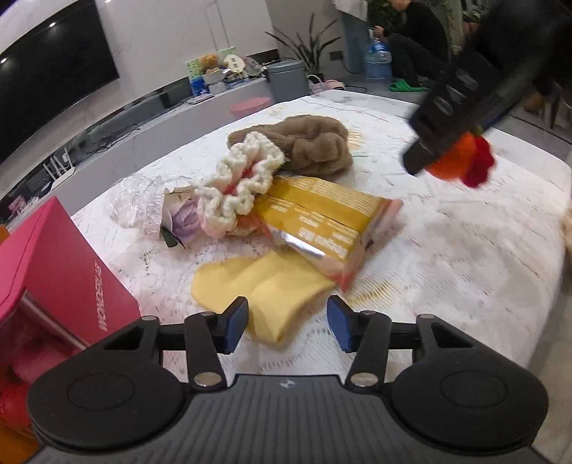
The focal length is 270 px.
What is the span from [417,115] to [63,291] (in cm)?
17.2

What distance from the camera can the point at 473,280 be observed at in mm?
149

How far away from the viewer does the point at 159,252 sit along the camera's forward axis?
242 millimetres

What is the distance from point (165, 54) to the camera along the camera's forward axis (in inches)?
50.83

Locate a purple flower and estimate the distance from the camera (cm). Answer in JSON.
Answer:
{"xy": [179, 214], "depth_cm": 21.3}

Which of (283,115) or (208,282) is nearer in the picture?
(208,282)

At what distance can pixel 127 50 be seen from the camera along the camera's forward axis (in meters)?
1.129

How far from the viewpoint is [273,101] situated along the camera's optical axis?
1.612 m

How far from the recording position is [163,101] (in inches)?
58.74

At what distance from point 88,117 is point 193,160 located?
4.978 feet

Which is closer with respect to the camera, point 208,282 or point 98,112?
point 208,282

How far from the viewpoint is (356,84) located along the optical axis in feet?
6.793

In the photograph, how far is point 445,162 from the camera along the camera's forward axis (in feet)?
0.424

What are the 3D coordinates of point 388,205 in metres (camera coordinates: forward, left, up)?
(0.188, -0.076, 0.024)

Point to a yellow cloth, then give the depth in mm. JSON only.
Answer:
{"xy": [257, 289], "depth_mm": 170}

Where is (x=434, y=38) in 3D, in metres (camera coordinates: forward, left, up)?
(1.387, -1.134, 1.537)

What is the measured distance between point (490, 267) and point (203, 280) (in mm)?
215

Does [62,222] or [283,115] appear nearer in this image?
[62,222]

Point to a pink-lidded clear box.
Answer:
[54,281]

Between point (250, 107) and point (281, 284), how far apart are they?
1300mm
